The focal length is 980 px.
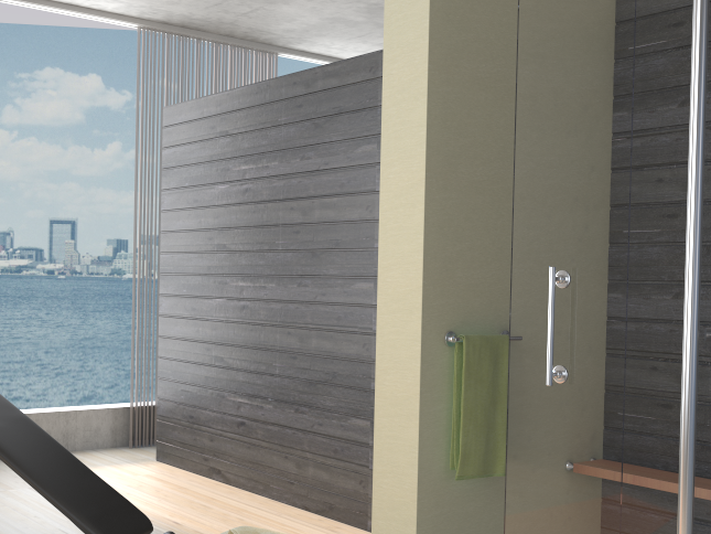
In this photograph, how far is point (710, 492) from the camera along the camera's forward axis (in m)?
2.26

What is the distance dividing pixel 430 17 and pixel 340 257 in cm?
184

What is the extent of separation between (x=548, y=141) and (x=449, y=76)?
49 centimetres

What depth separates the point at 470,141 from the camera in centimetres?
297

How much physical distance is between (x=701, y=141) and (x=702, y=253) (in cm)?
25

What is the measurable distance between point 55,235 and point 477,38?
32.8 m

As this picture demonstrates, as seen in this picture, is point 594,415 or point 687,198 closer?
point 687,198

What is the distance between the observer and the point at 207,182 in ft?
18.0

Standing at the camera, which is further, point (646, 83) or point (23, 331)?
point (23, 331)

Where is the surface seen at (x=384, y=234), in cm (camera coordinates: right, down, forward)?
(9, -10, 298)

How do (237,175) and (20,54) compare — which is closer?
(237,175)

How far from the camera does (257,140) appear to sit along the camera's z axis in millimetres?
5104

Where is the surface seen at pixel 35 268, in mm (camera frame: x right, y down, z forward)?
(-11184, 57, 33824)

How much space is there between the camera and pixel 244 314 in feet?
16.9

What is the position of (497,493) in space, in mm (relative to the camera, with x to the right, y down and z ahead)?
(445, 709, 3055)

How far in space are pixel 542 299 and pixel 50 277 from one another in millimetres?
33277

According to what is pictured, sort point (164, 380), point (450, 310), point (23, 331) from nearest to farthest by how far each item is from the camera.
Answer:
point (450, 310), point (164, 380), point (23, 331)

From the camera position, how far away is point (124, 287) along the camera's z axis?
1351 inches

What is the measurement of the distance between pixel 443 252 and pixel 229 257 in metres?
2.56

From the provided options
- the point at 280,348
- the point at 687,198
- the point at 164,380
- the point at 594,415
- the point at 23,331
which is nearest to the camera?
the point at 687,198

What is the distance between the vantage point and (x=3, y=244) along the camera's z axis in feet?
110

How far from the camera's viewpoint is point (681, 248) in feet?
7.35

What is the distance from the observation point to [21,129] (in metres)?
33.8
